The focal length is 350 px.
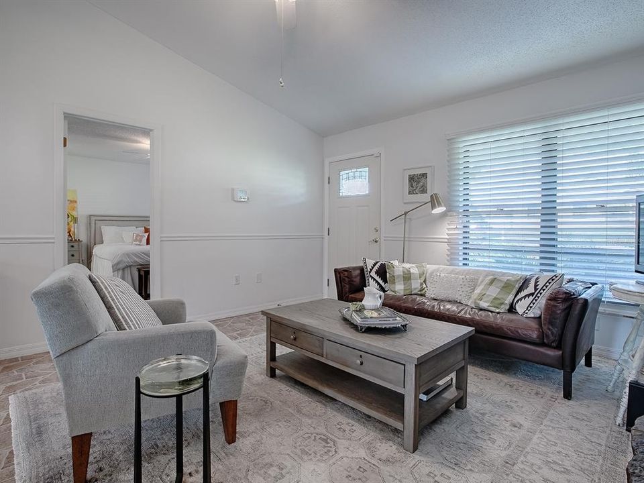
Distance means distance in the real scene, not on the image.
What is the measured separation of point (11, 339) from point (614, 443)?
168 inches

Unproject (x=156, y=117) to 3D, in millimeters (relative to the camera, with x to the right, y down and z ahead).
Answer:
(-1723, -1289, 3662)

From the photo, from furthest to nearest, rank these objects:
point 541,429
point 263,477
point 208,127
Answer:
point 208,127
point 541,429
point 263,477

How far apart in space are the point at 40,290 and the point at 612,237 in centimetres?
381

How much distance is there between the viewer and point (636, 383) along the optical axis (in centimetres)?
183

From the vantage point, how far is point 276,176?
187 inches

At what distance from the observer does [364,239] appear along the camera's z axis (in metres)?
4.82

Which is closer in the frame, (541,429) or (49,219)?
(541,429)

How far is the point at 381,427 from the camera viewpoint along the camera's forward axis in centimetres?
188

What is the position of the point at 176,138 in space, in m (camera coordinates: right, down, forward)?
(-1.57, -1.12, 3.81)

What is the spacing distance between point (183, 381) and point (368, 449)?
1060mm

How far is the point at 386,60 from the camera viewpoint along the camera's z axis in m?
3.24

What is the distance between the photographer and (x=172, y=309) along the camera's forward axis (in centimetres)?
227

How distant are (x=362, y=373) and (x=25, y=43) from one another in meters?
3.73

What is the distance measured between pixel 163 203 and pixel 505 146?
11.7ft

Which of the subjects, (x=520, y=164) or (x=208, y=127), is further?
(x=208, y=127)

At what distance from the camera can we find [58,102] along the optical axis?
3.10 meters

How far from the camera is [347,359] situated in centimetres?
199

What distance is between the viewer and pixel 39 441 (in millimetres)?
1752

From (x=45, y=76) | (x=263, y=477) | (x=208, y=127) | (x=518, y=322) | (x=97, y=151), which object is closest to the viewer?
(x=263, y=477)

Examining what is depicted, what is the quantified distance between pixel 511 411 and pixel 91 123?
478cm

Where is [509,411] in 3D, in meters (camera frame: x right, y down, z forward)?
(1.11, 1.00, 2.08)
